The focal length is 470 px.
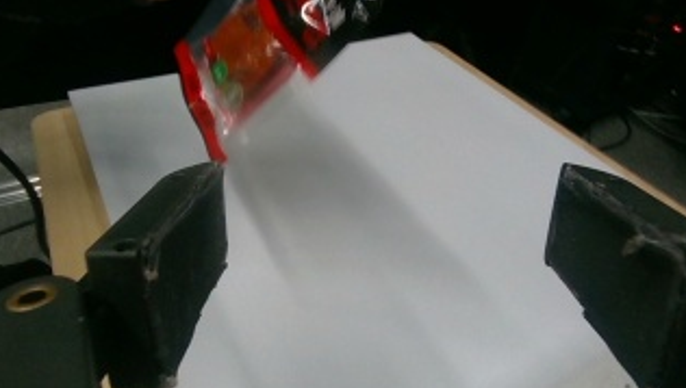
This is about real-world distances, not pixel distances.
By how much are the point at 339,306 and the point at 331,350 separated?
3.6 centimetres

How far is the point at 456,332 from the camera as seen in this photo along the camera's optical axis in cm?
35.8

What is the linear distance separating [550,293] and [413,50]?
432mm

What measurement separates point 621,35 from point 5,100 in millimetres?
1862

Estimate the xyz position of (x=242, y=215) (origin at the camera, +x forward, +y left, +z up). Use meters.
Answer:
(0.424, 0.090, -0.019)

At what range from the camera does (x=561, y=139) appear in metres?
0.560

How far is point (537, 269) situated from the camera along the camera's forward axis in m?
0.409

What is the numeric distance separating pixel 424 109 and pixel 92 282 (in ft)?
1.797

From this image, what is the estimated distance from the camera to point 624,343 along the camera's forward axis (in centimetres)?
8.0

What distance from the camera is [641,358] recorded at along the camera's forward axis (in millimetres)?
76

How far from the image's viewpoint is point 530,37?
5.940 feet

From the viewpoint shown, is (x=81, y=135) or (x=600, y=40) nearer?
(x=81, y=135)

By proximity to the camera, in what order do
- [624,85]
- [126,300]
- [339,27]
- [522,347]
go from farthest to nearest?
[624,85]
[522,347]
[339,27]
[126,300]

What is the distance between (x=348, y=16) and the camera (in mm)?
258

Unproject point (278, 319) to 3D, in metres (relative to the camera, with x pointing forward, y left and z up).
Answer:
(0.352, 0.047, -0.092)

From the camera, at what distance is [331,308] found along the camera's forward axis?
0.363 metres

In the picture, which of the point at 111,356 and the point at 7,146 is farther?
the point at 7,146

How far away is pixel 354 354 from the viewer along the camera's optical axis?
0.338 metres

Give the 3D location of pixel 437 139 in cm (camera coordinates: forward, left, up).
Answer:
(53.7, -10.8, 6.2)

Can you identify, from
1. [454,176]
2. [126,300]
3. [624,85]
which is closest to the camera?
[126,300]

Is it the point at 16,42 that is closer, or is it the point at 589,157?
the point at 16,42

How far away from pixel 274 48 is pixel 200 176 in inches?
8.30

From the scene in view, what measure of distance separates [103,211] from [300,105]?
0.247 meters
